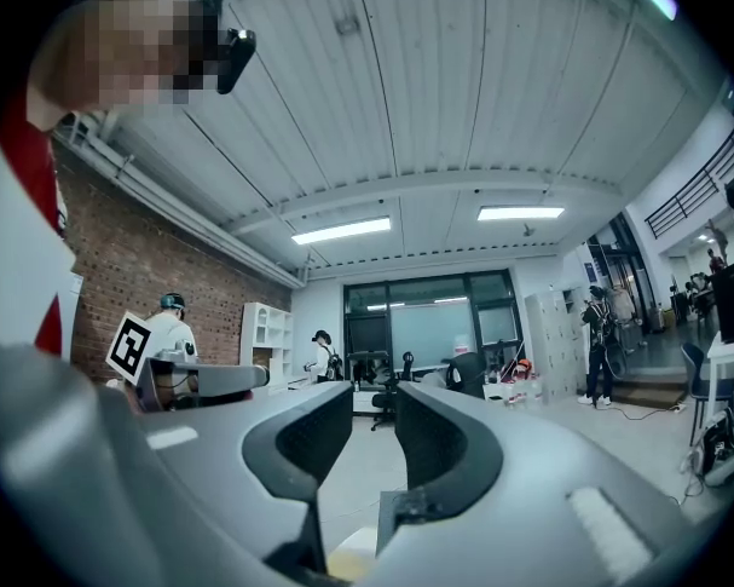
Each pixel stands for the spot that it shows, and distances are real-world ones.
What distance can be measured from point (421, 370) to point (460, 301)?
150.4 cm

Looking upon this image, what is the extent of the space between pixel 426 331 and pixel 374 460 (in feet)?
7.573

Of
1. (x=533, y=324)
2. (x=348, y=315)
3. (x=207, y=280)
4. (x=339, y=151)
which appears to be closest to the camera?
(x=339, y=151)

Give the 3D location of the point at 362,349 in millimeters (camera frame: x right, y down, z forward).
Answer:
(-98, 1100, 3516)

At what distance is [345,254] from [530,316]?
11.252 feet

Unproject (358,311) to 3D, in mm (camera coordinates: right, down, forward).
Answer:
(-174, 372, 3717)

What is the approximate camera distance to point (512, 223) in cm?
223.6

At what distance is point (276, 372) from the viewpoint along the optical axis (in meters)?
2.830

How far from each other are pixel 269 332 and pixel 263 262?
3.740ft

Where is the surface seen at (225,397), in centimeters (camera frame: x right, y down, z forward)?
(-14.8, 10.8, 14.8)

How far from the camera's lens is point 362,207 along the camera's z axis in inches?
82.81

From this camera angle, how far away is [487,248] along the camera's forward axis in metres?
3.001

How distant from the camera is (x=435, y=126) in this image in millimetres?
1116

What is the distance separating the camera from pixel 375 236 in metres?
2.722

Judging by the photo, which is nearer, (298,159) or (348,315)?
(298,159)

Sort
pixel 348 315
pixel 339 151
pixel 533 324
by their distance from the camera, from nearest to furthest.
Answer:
pixel 339 151 < pixel 533 324 < pixel 348 315

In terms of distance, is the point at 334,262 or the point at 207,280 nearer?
the point at 207,280

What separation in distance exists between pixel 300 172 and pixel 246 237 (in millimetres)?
1565

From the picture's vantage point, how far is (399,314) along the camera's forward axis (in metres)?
3.490

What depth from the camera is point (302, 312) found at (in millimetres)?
3651

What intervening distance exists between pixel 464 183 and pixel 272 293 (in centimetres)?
343.0

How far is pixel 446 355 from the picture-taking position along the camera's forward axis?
3103mm

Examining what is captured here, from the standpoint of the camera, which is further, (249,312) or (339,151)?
(249,312)
